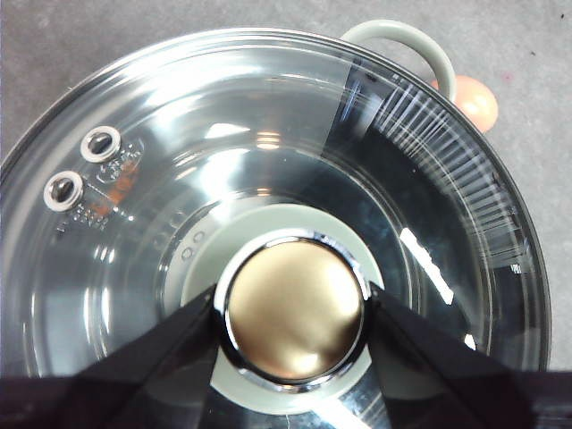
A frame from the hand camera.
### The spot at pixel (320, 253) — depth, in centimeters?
roughly 11.3 centimeters

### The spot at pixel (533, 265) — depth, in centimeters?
roughly 18.4 centimeters

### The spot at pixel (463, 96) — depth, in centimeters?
roughly 31.2 centimeters

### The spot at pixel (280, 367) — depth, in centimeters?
roughly 10.8 centimeters

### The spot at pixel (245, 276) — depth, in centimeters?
roughly 11.1 centimeters

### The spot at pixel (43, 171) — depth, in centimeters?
roughly 17.0 centimeters

